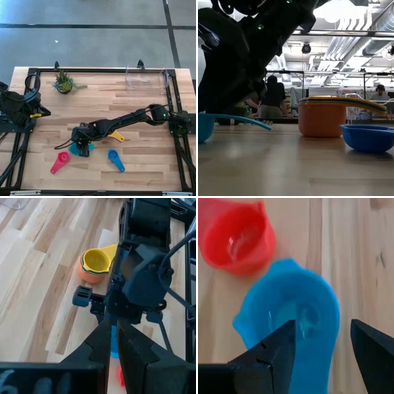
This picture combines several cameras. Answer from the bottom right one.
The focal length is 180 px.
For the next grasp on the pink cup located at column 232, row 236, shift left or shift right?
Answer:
left
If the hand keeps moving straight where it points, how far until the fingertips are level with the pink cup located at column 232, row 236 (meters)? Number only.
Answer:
0.076
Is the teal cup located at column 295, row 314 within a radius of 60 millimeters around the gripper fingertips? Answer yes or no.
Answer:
Yes
